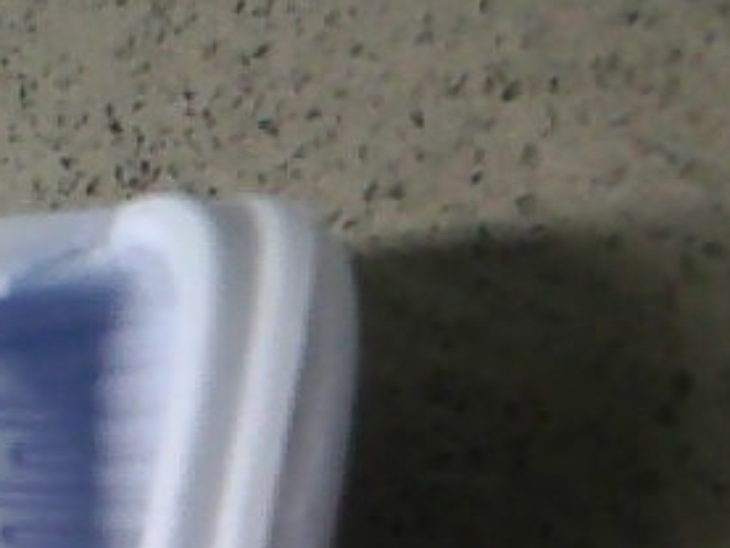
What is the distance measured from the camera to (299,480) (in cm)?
9.5

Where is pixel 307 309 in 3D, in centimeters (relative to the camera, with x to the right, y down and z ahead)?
(-0.4, 0.3, 10.0)

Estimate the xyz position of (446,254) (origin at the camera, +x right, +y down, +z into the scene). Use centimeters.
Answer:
(1.0, -0.2, 16.8)

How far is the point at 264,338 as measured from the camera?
0.098 metres

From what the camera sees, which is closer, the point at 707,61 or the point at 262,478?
the point at 262,478

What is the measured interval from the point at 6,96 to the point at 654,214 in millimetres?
123

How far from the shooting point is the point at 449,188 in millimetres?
172

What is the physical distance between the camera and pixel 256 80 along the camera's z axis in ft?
0.642

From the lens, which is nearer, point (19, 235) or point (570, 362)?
point (19, 235)

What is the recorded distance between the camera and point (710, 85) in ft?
0.518

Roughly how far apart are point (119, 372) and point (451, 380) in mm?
45

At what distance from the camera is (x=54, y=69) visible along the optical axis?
0.732ft

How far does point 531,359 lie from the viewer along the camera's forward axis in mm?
157

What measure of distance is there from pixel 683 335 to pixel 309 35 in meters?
0.074

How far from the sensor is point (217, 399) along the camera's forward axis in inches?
3.74

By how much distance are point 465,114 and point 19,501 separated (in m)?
0.076

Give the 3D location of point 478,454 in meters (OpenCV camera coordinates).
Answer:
(0.013, 0.022, 0.157)

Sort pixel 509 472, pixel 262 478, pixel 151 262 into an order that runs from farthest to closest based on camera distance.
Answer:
pixel 509 472
pixel 151 262
pixel 262 478

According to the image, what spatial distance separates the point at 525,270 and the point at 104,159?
3.12 inches

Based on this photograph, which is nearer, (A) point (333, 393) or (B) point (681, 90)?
(A) point (333, 393)

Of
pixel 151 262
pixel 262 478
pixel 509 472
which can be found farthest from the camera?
pixel 509 472

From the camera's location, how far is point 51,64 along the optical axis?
223 mm

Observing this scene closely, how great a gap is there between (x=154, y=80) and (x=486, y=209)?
0.067 m
